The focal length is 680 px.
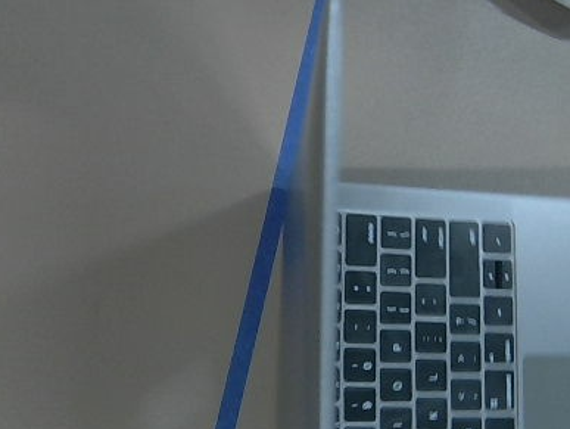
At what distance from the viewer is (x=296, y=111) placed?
13.61 inches

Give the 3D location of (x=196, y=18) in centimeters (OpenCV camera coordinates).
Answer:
(-4.3, -9.4, 33.3)

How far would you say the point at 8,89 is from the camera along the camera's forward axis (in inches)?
11.76

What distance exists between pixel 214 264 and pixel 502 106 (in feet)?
0.624

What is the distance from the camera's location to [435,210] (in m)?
0.360

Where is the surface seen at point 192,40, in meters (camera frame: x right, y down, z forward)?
(-0.044, -0.083, 0.331)

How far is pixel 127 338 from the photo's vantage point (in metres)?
0.304

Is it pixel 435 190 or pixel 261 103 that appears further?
pixel 435 190

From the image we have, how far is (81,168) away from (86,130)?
0.058 ft

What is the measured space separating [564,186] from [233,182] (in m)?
0.199

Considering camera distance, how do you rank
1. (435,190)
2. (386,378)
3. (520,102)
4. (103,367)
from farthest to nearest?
(520,102)
(435,190)
(386,378)
(103,367)

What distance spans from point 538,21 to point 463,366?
0.675ft

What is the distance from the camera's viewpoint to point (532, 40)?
403 mm

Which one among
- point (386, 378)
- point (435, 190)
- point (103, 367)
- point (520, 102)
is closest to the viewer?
point (103, 367)

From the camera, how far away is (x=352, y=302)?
0.334 m

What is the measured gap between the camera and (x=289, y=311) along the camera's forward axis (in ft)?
1.085

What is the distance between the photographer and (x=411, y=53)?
37.3cm

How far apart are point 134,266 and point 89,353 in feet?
0.142

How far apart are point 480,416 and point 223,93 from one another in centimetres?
20.7

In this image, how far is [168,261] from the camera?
0.314 m

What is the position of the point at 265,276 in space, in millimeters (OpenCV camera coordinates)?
(-9, 30, 329)

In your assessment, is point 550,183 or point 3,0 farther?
point 550,183

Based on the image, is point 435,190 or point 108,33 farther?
point 435,190
